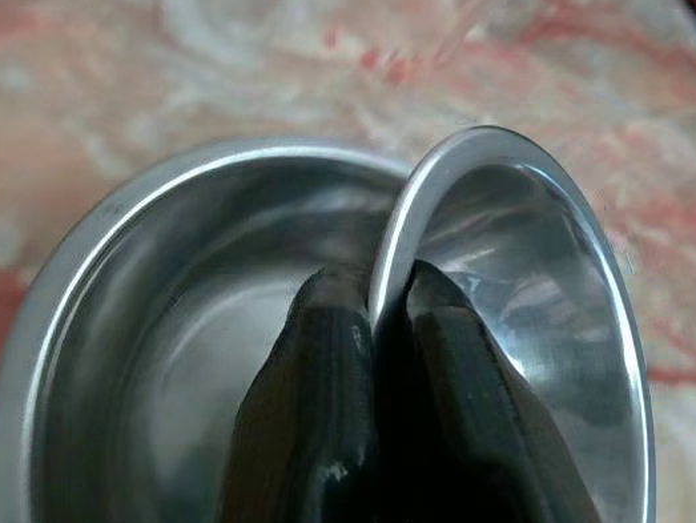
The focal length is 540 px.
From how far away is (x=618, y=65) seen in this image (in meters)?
0.426

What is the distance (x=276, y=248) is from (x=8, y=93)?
0.103m

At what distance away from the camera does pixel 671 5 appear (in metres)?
0.584

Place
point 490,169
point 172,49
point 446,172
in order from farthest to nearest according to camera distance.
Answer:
point 172,49 > point 490,169 > point 446,172

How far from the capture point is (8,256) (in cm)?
14.7

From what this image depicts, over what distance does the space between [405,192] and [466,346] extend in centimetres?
3.4

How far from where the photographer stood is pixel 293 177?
0.157m

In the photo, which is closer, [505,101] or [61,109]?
[61,109]

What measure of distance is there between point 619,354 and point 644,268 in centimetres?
14.7

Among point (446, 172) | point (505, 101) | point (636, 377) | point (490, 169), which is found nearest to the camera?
point (446, 172)

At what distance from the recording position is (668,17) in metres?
0.557

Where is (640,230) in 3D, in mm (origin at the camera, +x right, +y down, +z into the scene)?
(164, -17, 307)

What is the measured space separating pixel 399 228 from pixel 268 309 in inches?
3.50

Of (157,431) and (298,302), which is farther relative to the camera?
(157,431)

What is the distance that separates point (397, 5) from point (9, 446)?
306mm

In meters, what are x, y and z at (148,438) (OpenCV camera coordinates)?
(-0.050, 0.045, 0.135)

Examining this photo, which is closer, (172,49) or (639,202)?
(172,49)

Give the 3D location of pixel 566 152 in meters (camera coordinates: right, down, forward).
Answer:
(0.126, -0.063, 0.316)

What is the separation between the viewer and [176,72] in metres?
0.213

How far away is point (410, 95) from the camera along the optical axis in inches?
10.90

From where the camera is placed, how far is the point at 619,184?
32.5 centimetres

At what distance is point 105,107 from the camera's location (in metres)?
0.189

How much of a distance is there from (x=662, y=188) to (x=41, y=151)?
1.135 feet
